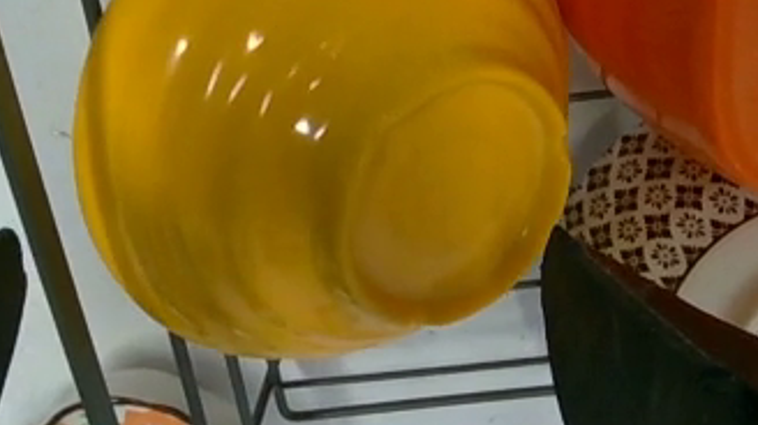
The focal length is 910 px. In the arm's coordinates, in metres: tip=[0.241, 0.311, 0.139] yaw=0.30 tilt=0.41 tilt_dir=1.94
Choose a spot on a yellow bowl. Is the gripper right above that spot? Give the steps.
Yellow bowl: at (324, 123)
Spot straight below the gripper: (280, 221)
Error right in the image ≈ 0.008 m
Error up in the image ≈ 0.019 m
Image right, in the arm's axes = (cos(yaw), sin(yaw)) = (cos(0.30), sin(0.30)) = (0.955, 0.296)
Image up, in the arm's axes = (-sin(yaw), cos(yaw)) = (-0.296, 0.955)
Move = error right × image right + error up × image up = 0.008 × (0.955, 0.296) + 0.019 × (-0.296, 0.955) = (0.002, 0.021) m
Target = tip + move = (0.241, 0.311) + (0.002, 0.021) = (0.243, 0.332) m
Length of the move = √(0.002² + 0.021²) = 0.021 m
Lined up (within 0.02 m)? 0.021 ≥ 0.02, so no
